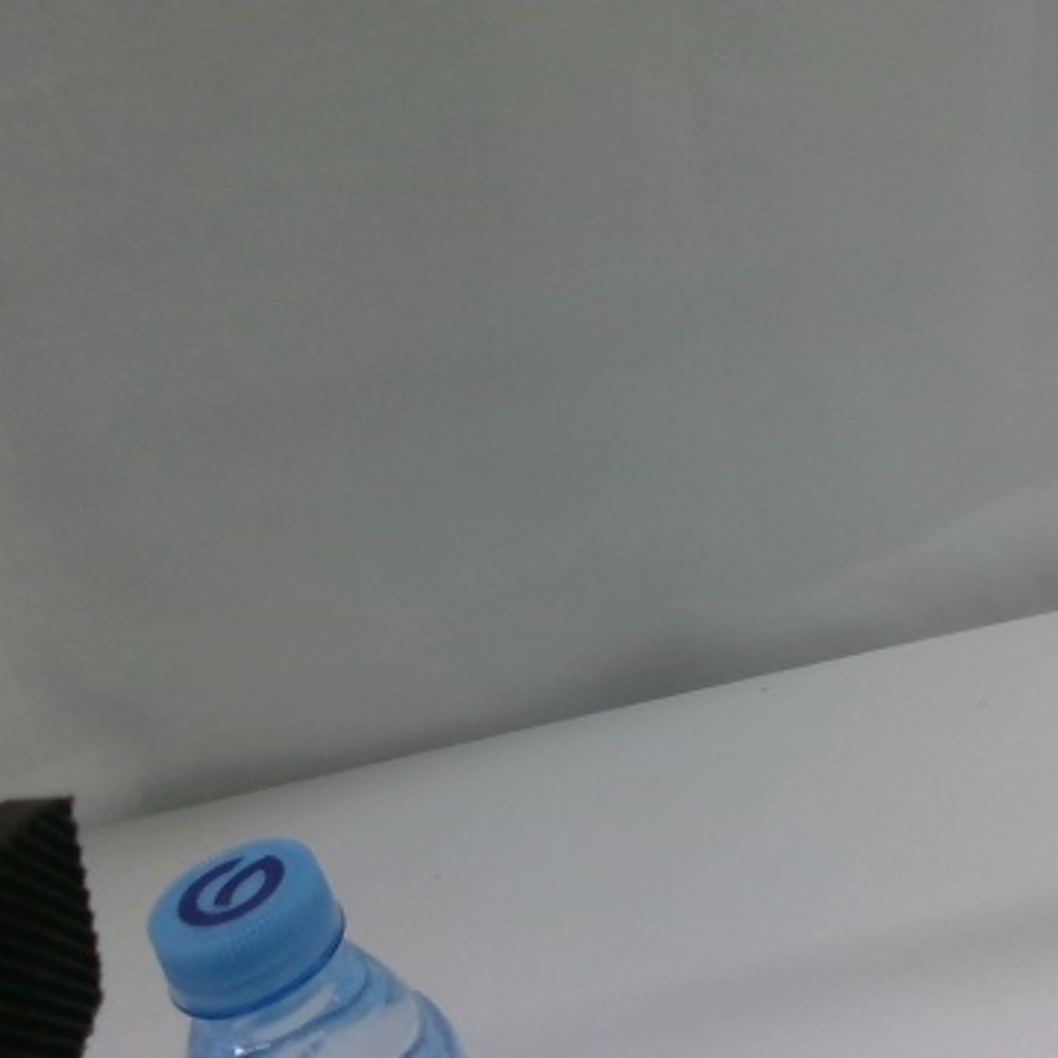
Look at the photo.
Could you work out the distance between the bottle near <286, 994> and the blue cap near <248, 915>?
0.6 inches

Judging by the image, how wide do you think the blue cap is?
1.2 inches

